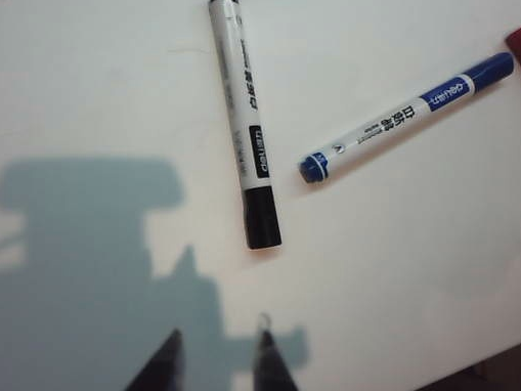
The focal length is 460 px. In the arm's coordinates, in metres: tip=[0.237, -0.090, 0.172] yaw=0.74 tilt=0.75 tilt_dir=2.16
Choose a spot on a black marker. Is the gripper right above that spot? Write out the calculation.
Black marker: at (261, 222)
Going straight down, the gripper lands at: (206, 302)
Error right in the image ~ 0.026 m
Error up in the image ~ 0.040 m
Image right, in the arm's axes = (cos(yaw), sin(yaw)) = (cos(0.74), sin(0.74)) = (0.738, 0.674)
Image up, in the arm's axes = (-sin(yaw), cos(yaw)) = (-0.674, 0.738)
Move = error right * image right + error up * image up = 0.026 * (0.738, 0.674) + 0.040 * (-0.674, 0.738) = (-0.008, 0.047) m
New position = tip + move = (0.237, -0.090) + (-0.008, 0.047) = (0.229, -0.043) m
Length of the move = sqrt((-0.008)**2 + 0.047**2) = 0.048 m
Lined up (within 0.02 m)? 0.048 >= 0.02, so no
